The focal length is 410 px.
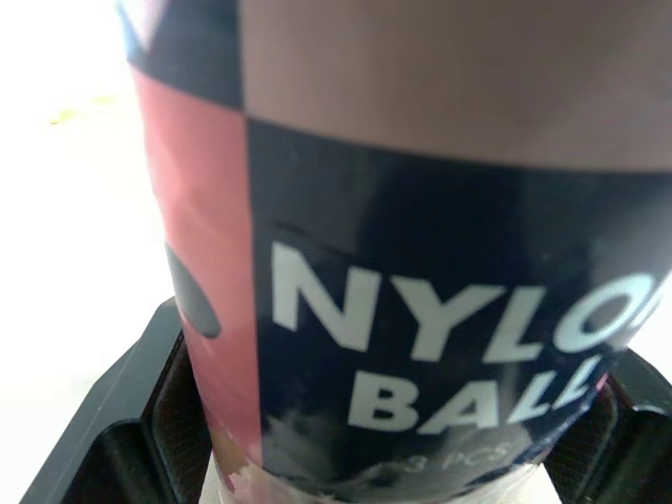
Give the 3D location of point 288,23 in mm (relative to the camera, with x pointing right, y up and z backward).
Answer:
(-4, 17, -31)

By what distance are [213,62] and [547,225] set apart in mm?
32

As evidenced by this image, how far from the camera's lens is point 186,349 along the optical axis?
0.066 m

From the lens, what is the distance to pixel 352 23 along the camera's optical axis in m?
0.029

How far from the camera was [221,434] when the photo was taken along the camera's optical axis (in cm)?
6.1

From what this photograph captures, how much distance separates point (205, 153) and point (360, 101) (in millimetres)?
16

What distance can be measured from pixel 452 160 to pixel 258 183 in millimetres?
17

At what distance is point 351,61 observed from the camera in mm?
30

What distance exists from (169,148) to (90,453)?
0.040 meters

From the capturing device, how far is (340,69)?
31mm

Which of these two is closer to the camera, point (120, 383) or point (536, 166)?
point (536, 166)

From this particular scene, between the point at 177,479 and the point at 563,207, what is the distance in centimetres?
6.5

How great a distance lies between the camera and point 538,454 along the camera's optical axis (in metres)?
0.059

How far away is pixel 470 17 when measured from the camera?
0.028 metres

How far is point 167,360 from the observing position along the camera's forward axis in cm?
6.2

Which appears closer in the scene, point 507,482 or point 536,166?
point 536,166

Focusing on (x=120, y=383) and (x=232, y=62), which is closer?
(x=232, y=62)

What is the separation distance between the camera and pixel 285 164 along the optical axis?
0.036 meters

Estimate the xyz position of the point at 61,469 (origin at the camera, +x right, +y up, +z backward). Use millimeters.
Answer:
(-34, -27, -51)

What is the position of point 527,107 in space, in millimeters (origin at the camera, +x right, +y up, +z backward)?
(15, 11, -31)

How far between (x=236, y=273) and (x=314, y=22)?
2.6 cm
